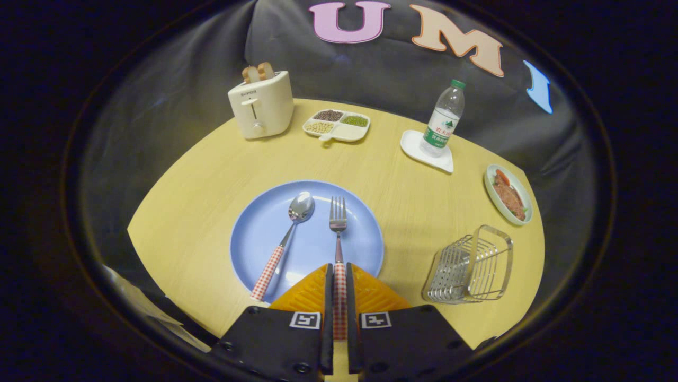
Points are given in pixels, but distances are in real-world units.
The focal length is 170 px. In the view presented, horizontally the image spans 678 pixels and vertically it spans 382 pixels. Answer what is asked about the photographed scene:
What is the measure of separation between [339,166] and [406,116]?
1.448 feet

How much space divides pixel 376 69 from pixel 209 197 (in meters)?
0.665

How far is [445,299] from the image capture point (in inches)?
5.93

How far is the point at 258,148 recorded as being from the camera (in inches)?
14.81

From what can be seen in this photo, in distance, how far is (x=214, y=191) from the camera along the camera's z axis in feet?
0.953

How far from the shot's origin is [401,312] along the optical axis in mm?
64

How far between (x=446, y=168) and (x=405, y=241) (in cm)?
23.6

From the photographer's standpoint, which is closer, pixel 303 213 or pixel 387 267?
pixel 387 267

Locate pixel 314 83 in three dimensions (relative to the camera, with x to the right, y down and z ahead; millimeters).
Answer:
(-114, -538, 553)

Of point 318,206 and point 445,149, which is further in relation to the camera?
point 445,149

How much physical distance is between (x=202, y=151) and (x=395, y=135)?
568mm

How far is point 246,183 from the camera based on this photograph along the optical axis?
1.007ft

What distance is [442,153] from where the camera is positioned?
1.276 ft

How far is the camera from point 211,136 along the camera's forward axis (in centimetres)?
42.7

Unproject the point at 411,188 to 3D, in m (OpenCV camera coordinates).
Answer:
(0.135, -0.022, 0.318)

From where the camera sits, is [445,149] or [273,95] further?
[445,149]

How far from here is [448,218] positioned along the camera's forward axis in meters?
0.277

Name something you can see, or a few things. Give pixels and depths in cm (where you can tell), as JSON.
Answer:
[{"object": "round blue plate", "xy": [254, 233], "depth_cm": 23.2}, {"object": "wire cutlery holder", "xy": [472, 265]}, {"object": "water bottle", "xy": [444, 119]}, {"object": "cream toaster", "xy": [261, 106], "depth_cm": 30.8}, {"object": "fork", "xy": [338, 223], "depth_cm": 21.2}, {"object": "spoon", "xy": [288, 233], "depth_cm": 22.9}]
